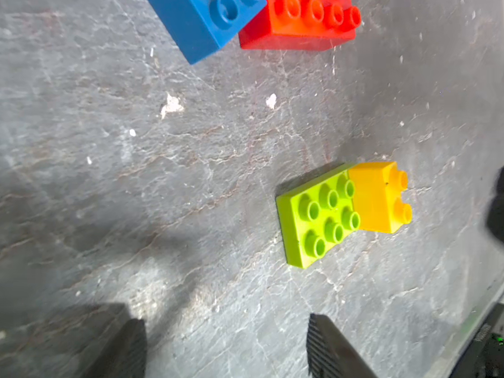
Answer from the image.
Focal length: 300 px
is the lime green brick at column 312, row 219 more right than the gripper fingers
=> yes
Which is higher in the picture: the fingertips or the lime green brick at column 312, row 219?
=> the lime green brick at column 312, row 219
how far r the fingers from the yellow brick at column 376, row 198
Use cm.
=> 10.0 cm
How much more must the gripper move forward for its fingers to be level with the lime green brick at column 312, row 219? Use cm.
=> 4.7 cm
